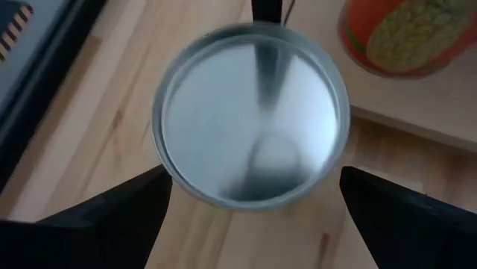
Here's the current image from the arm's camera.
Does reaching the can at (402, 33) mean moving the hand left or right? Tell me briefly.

Right.

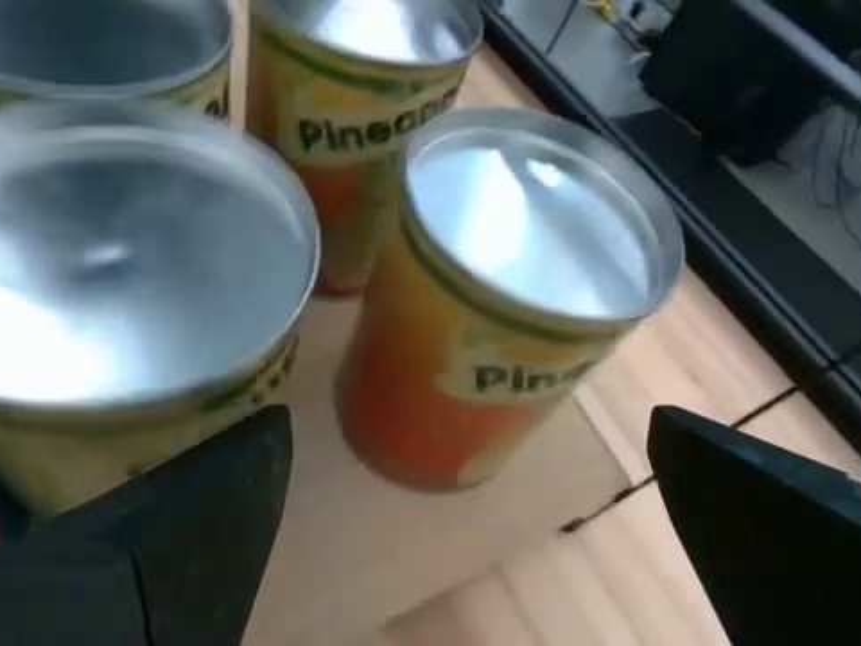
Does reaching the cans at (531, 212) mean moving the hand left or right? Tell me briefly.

Right.

